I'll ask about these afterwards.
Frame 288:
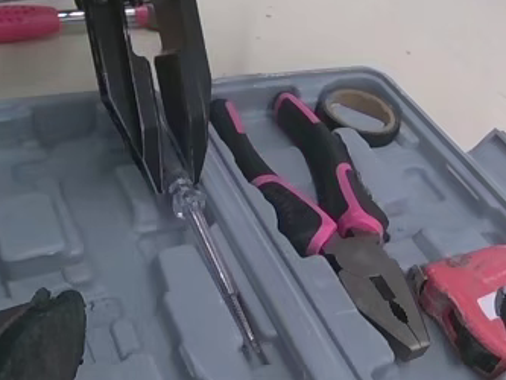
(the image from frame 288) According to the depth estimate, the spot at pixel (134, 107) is 0.220 m from the camera.
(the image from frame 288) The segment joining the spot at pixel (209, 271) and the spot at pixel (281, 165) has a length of 0.081 m.
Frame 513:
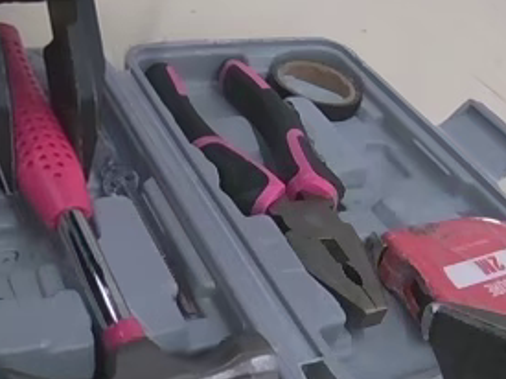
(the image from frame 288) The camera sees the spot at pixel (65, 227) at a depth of 0.217 m.
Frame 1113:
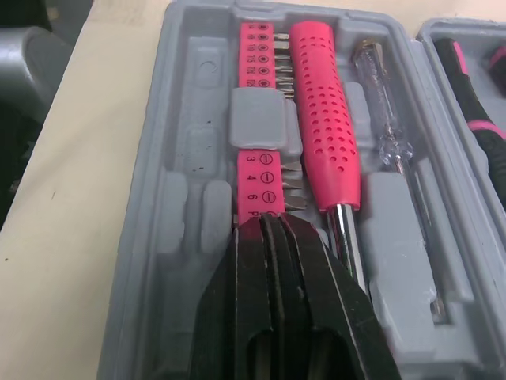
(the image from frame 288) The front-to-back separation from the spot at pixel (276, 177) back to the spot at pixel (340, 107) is 0.068 m.
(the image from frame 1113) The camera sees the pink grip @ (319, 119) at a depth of 0.124 m.
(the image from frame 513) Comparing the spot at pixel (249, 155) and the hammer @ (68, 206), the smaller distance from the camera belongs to the hammer @ (68, 206).
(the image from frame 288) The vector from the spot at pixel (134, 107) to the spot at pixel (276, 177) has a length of 0.070 m.
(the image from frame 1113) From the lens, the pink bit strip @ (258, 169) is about 0.113 m away.
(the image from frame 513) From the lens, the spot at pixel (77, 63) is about 0.239 m away.
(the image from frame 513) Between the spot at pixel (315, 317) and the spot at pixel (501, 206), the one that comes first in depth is the spot at pixel (315, 317).
